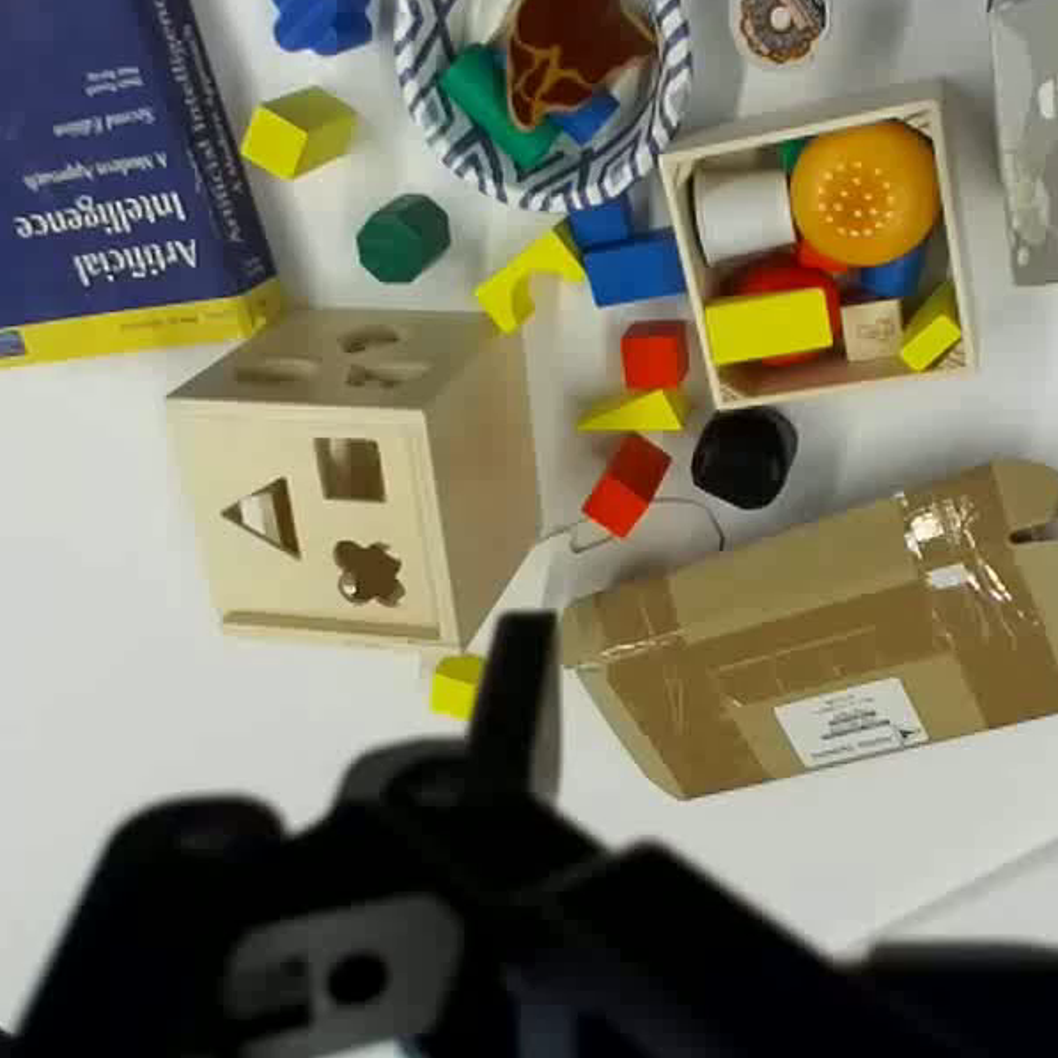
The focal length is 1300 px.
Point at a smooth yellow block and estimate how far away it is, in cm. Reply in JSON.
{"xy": [936, 328], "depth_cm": 63.2}
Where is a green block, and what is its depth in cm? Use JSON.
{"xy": [408, 231], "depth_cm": 68.8}
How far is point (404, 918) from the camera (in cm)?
11.3
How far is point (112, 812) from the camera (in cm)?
101.4
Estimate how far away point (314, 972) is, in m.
0.112
